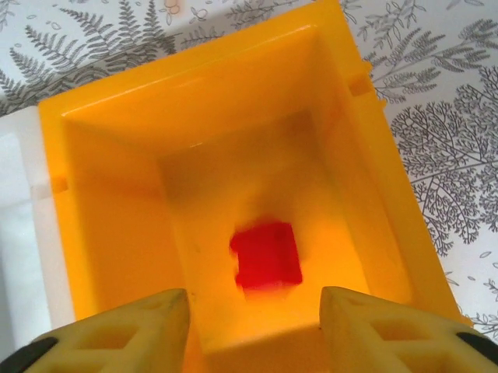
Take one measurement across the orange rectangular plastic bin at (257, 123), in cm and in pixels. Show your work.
Physical size ~ 11.9 cm
Edges: (69, 277), (399, 157)
Size in the image = sqrt((399 - 69)**2 + (277 - 157)**2) = 351 px
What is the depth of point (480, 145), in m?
0.164
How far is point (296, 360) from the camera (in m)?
0.163
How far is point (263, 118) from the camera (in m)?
0.172
